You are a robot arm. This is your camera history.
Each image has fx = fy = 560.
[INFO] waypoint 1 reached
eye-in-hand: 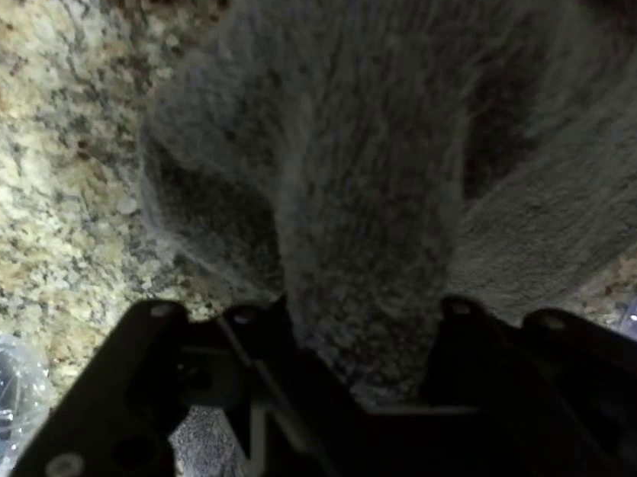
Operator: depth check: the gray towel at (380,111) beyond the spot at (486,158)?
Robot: no
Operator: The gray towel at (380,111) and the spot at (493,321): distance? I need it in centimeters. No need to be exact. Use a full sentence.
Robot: Measured point to point, the gray towel at (380,111) and the spot at (493,321) are 5 cm apart.
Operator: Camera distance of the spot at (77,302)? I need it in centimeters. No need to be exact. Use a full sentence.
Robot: The z-distance from the camera to the spot at (77,302) is 28 cm.
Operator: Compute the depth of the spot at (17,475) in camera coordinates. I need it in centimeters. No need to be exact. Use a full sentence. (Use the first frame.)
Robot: The range from the camera to the spot at (17,475) is 7 cm.
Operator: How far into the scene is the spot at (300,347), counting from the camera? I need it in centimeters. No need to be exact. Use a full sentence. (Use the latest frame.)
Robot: The depth of the spot at (300,347) is 11 cm.
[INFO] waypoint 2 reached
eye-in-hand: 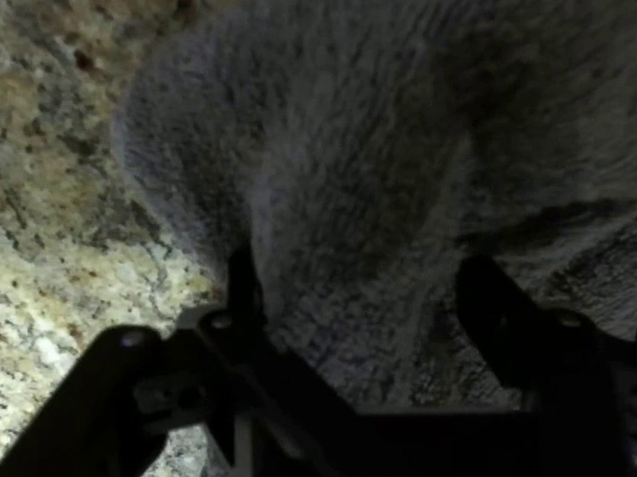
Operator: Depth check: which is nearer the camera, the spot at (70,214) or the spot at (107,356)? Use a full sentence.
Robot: In the depth comparison of the spot at (70,214) and the spot at (107,356), the closer one is the spot at (107,356).
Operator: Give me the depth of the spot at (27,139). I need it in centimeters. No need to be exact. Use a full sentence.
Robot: The spot at (27,139) has a depth from the camera of 17 cm.
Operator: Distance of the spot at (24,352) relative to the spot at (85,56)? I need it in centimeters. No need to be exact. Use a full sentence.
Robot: The 3D distance between the spot at (85,56) and the spot at (24,352) comes to 11 cm.
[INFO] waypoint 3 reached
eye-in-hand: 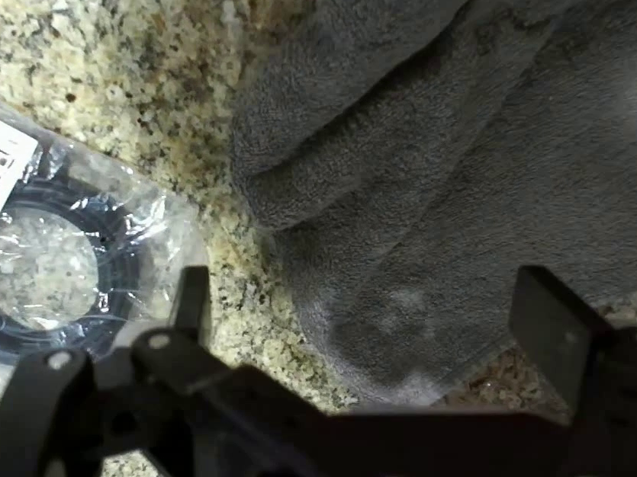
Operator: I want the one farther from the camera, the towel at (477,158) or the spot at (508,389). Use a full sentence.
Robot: Of the towel at (477,158) and the spot at (508,389), the one with the larger depth is the spot at (508,389).
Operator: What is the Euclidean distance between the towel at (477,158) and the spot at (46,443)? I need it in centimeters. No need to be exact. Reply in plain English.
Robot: Straight-line distance, the towel at (477,158) to the spot at (46,443): 30 cm.
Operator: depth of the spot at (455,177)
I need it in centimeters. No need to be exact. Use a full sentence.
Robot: Along the camera's viewing axis, the spot at (455,177) is 34 cm out.
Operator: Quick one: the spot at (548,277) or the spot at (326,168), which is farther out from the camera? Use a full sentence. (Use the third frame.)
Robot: From the camera's viewpoint, the farther of the spot at (326,168) and the spot at (548,277) is the spot at (326,168).
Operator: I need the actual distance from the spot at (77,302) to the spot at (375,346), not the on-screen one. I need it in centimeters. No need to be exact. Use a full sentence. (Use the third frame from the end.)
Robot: A string stretched from the spot at (77,302) to the spot at (375,346) would measure 22 cm.
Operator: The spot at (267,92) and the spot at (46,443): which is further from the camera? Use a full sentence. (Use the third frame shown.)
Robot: Comparing the spot at (267,92) with the spot at (46,443), the object at greater depth is the spot at (267,92).
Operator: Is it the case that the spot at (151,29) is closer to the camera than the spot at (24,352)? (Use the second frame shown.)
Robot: yes
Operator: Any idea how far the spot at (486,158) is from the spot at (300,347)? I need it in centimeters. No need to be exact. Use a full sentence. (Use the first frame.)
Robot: Measured point to point, the spot at (486,158) and the spot at (300,347) are 7 cm apart.
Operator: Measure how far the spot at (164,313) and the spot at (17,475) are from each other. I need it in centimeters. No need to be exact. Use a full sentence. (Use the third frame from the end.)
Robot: The 3D distance between the spot at (164,313) and the spot at (17,475) comes to 5 cm.
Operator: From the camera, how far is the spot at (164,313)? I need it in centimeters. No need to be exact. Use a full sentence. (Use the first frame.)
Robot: The spot at (164,313) has a depth from the camera of 12 cm.
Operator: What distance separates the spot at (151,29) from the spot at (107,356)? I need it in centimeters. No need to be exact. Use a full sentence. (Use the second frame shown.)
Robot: A string stretched from the spot at (151,29) to the spot at (107,356) would measure 10 cm.
